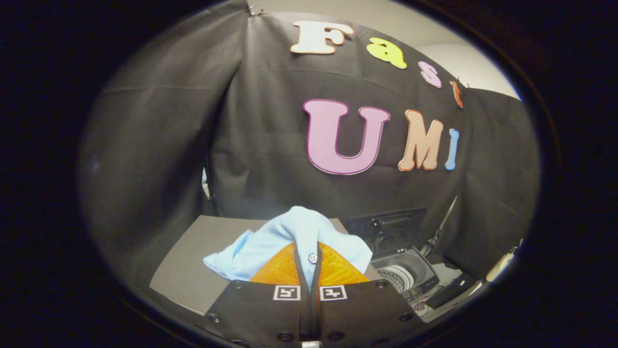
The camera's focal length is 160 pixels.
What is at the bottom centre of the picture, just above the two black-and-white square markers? Orange gripper fingers
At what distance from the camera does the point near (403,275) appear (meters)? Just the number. 0.458
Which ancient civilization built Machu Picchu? Machu Picchu was built by the Inca in the 15th century.
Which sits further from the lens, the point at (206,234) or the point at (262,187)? point at (262,187)
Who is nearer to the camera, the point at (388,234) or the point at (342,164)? point at (388,234)
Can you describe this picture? A fisheye view shows a gripper with orange fingers at a piece of light blue cloth on a grey surface, with colourful letters on a black curtain behind.
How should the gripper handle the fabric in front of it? Pinch a fold of the cloth gently between the fingers and lift it slowly so it doesn't snag.
